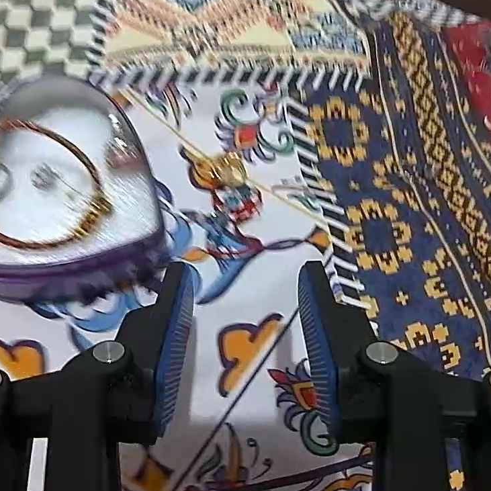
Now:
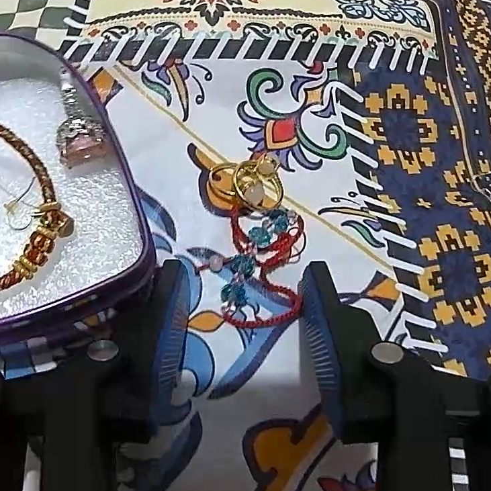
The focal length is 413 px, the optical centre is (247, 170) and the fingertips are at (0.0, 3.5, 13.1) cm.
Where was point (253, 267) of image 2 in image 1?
[227, 222]
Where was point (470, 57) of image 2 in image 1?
[402, 74]
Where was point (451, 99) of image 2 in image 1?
[383, 108]
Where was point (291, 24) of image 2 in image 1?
[254, 57]
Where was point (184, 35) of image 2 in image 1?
[175, 67]
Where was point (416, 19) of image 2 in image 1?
[353, 47]
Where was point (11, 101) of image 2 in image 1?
[68, 121]
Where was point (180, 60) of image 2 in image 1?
[173, 85]
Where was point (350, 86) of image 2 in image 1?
[298, 101]
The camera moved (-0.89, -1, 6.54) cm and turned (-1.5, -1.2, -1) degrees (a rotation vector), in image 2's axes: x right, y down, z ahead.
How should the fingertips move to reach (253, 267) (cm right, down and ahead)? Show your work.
In image 1: (227, 222)
Lens distortion: small
With the camera's turn undone = (227, 222) rotated by (1.5, 1.2, 1) degrees = (235, 211)
Shift in y = 211 - 267 = -56 px
Pixels from centre = 211 - 170 = 41 px
Depth = (focal length · move down - pixels from centre · move ahead) / shift = (413 · (-1) - 41 · 6.54) / (-56) = (-413 - 268.14) / (-56) = -681.14 / (-56) = 12.2 cm
Right of the camera = (x - centre x) · depth / focal length = (253 - 247) · 12.2 / 413 = 0.2 cm
Down from the camera = (y - centre y) · depth / focal length = (267 - 170) · 12.2 / 413 = 2.9 cm
Offset = (right, down, depth) - fingertips = (0.2, 2.9, 12.2) - (0.0, 3.5, 13.1) = (0.2, -0.6, -0.9) cm
Is that point where the fingertips would close? yes
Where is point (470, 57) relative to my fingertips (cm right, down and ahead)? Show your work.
In image 1: (402, 74)
Lens distortion: too large to triangulate
Depth by eye ≈ 20.1 cm
Right of the camera ≈ 12.5 cm
Down from the camera ≈ -6.3 cm
Offset = (right, down, depth) - fingertips = (12.5, -6.3, 20.1) - (0.0, 3.5, 13.1) = (12.5, -9.8, 7.0) cm
Is that point where the fingertips would close? no
